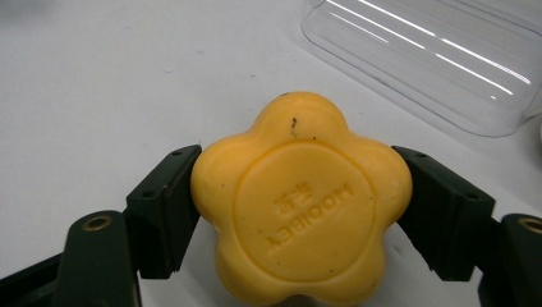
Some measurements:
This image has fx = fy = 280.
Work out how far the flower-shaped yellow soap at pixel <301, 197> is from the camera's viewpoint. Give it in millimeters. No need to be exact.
66

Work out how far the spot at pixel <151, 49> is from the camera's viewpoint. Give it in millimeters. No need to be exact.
162

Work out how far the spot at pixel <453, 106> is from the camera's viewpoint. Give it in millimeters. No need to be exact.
140

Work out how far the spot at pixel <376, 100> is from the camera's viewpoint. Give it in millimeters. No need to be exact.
142

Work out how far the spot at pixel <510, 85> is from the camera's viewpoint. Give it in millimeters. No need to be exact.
146

